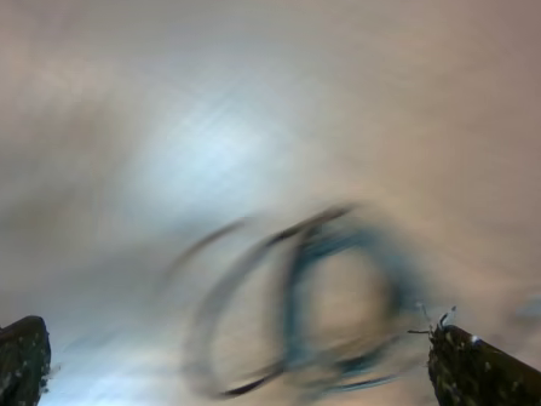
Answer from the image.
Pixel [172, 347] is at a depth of 11 inches.
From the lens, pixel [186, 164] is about 11 inches away.
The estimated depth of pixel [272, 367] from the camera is 12 inches.
